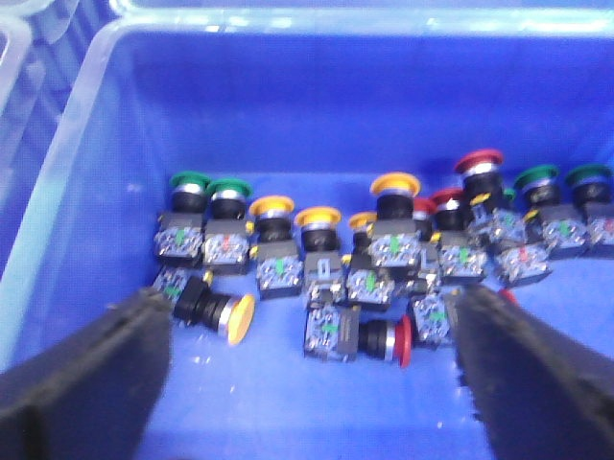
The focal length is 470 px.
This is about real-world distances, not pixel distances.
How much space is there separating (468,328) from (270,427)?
27.2 cm

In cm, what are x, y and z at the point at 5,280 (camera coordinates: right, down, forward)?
(-13.8, 3.3, 21.6)

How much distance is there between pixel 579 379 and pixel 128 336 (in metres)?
0.07

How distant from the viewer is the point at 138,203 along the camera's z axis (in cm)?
34.6

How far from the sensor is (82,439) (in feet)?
0.24

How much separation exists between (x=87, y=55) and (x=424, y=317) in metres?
0.29

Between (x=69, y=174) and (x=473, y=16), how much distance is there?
273 mm

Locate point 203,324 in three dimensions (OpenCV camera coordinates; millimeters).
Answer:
(-77, 86, 350)

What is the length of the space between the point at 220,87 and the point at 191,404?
0.754ft

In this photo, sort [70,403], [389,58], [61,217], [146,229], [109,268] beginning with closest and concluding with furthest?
1. [70,403]
2. [61,217]
3. [109,268]
4. [389,58]
5. [146,229]

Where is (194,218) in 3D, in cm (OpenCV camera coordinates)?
(-9.2, 0.8, 38.1)

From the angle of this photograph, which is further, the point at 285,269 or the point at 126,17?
the point at 285,269

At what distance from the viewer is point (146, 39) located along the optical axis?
0.31 m

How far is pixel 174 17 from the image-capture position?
1.038 feet

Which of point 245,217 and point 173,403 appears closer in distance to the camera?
point 173,403

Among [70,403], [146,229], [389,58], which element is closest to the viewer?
[70,403]

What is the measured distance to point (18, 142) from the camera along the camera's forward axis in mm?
293

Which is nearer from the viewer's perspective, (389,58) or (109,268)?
(109,268)

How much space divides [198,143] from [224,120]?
37mm

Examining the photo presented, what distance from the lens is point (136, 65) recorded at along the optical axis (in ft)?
1.06

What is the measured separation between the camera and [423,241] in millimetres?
377

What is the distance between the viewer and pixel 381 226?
351 millimetres

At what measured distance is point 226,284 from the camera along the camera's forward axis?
379mm
